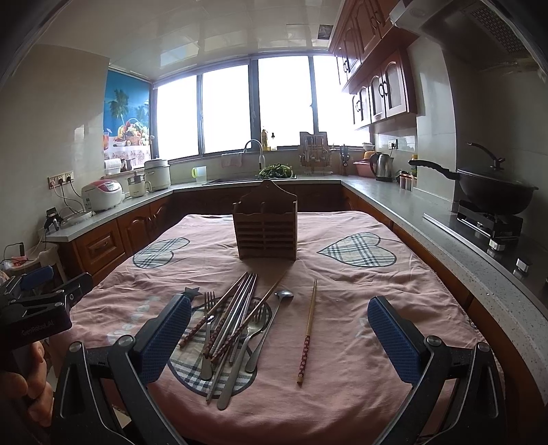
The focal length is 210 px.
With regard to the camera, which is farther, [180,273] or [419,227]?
[419,227]

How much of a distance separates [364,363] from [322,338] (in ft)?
0.251

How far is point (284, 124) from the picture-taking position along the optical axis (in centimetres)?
211.2

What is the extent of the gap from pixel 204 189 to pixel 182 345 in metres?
1.568

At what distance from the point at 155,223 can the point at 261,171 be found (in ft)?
3.406

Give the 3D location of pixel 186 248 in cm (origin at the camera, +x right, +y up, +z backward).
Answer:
(-27.4, -4.1, -58.4)

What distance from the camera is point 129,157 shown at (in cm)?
179.1

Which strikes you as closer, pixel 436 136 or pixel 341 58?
pixel 436 136

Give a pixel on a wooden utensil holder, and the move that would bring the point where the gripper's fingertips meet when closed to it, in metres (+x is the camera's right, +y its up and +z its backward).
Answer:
(265,227), offset (-0.031, 0.054, -0.356)

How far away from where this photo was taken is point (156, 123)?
83.28 inches

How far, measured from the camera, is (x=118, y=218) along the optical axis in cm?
104.6

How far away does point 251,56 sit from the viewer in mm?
1782

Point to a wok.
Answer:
(493, 193)

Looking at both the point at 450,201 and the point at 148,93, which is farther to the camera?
the point at 148,93

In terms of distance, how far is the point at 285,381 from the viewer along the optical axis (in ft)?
0.678

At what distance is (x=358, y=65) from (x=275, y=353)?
173.1 cm

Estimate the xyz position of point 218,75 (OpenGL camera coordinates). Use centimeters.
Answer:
(-72.4, 191.6, -193.0)

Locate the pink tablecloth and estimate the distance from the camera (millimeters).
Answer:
(359, 290), 351 millimeters

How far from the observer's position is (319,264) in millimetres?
474

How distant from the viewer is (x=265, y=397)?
18.5cm
